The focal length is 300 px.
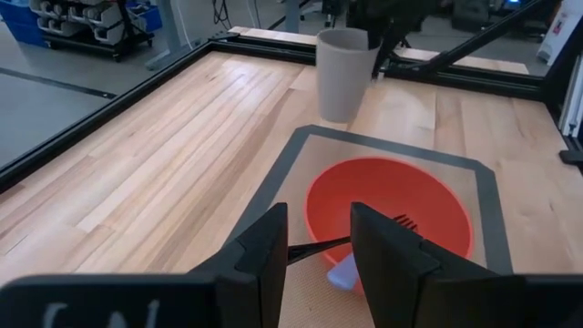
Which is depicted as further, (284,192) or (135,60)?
(135,60)

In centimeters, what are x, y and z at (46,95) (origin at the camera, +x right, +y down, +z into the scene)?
(-193.6, -56.0, 227.8)

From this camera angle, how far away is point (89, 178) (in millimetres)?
402

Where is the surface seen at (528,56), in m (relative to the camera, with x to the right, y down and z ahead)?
(2.349, -1.100, 2.917)

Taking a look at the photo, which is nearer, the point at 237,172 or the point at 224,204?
the point at 224,204

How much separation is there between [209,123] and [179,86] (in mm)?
160

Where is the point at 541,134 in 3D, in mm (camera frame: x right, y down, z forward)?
(412, -54, 486)

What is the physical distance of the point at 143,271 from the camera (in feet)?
0.994

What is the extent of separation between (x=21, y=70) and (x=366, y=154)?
3399 mm

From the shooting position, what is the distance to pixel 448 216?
287 mm

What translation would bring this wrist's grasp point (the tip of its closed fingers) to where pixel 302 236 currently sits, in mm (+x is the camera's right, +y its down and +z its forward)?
(0, 60, 225)

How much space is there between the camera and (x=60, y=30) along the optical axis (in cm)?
269.7

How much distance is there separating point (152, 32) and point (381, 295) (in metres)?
3.755

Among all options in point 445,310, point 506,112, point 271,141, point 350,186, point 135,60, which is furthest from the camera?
point 135,60

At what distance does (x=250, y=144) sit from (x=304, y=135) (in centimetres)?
8.9

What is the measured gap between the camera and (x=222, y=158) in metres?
0.435

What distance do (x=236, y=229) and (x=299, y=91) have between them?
0.337m

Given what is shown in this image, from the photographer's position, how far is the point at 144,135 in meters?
0.476

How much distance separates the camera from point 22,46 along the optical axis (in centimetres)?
297.3

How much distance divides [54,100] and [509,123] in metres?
2.823

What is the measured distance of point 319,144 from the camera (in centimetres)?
46.0

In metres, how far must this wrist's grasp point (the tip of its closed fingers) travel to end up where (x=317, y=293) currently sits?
0.204

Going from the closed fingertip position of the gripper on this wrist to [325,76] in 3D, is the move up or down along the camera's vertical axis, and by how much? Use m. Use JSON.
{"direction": "up", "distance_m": 0.131}

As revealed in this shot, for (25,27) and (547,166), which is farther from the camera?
(25,27)

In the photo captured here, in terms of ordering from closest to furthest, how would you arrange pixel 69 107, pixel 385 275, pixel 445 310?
pixel 445 310 → pixel 385 275 → pixel 69 107

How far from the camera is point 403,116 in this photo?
1.711 feet

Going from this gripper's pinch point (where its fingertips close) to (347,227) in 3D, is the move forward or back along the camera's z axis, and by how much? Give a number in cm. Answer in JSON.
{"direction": "forward", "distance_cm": 22.0}
